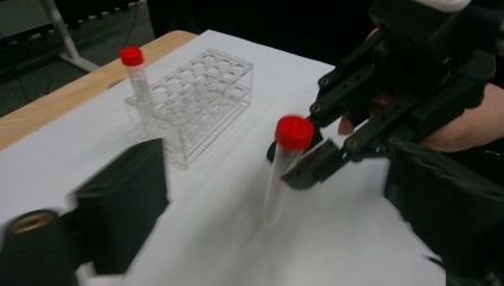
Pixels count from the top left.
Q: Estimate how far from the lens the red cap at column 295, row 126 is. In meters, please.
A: 0.146 m
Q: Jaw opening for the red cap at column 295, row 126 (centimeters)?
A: 2.1 cm
